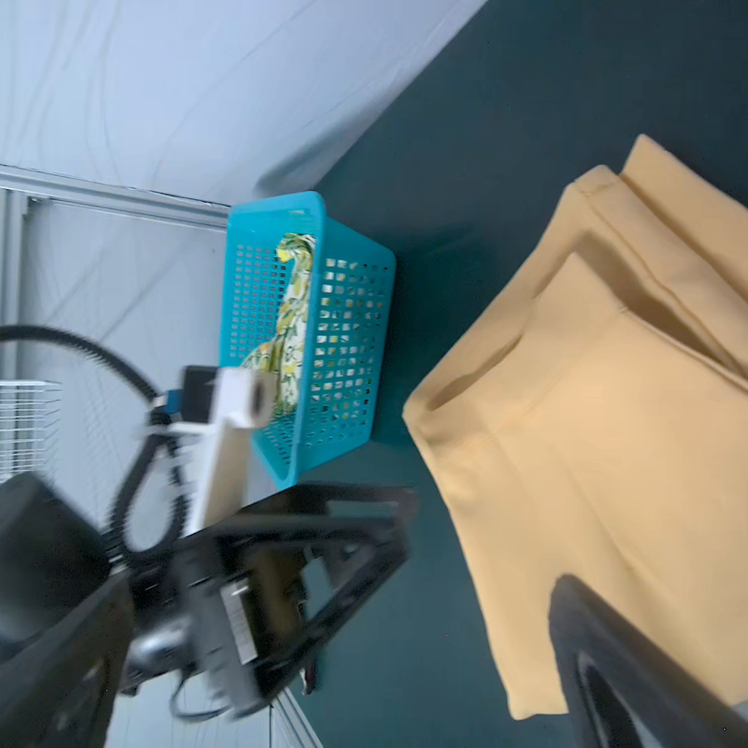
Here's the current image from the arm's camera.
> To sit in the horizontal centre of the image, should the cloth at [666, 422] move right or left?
Left.
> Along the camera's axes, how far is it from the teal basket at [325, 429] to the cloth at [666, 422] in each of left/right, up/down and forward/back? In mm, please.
176mm right, 33mm up and 200mm back.
